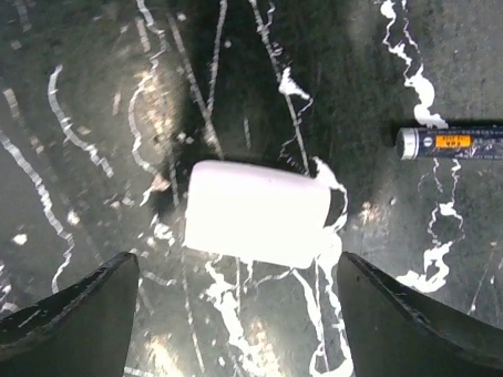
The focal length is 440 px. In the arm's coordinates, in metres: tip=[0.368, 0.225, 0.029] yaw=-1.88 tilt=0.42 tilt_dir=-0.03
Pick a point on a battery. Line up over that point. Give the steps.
Battery: at (488, 142)
Going straight down, the gripper lands at: (245, 239)
Offset right in the picture ~ 0.076 m
Offset up in the picture ~ 0.042 m
Picture right, in the arm's axes = (cos(yaw), sin(yaw)) = (cos(-1.88), sin(-1.88)) = (-0.304, -0.953)
Picture up, in the arm's axes = (-sin(yaw), cos(yaw)) = (0.953, -0.304)
Move = offset right * picture right + offset up * picture up = 0.076 * (-0.304, -0.953) + 0.042 * (0.953, -0.304) = (0.017, -0.085) m
New position = tip + move = (0.368, 0.225) + (0.017, -0.085) = (0.385, 0.140) m
Distance to move = sqrt(0.017**2 + (-0.085)**2) = 0.087 m
Lined up already (within 0.02 m)? 0.087 >= 0.02, so no
